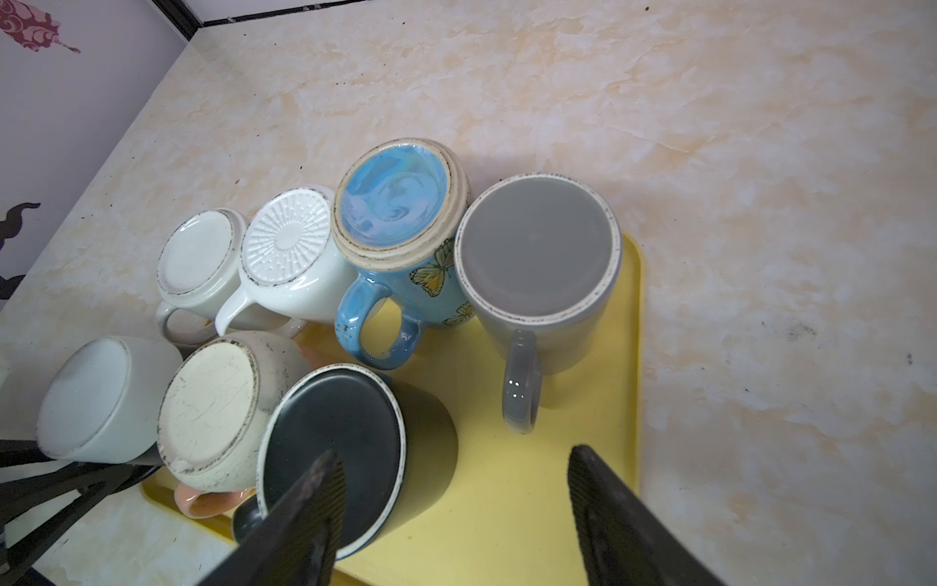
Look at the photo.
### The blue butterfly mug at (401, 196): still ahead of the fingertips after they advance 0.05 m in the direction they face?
yes

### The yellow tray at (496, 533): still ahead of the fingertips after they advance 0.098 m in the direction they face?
no

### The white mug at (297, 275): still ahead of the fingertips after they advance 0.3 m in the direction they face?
no

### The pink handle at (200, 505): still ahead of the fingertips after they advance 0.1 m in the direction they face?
no

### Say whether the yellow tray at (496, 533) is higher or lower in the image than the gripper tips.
lower

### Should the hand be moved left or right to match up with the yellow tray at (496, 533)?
right

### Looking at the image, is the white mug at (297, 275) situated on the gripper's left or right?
left

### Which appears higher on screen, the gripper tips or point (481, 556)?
the gripper tips

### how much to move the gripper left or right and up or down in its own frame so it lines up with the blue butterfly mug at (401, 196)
0.027 m left, then 0.043 m up

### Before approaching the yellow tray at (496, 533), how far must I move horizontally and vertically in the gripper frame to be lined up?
0.028 m right, then 0.141 m down

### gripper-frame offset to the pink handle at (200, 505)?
0.165 m left, then 0.134 m down, then 0.069 m forward

